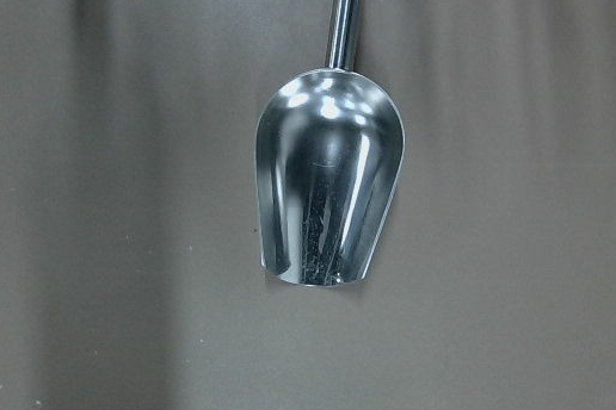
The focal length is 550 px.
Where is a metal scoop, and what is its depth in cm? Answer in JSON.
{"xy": [330, 130], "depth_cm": 35.5}
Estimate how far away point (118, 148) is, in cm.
38.0
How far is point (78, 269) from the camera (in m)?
0.373
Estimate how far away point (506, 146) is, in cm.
40.6
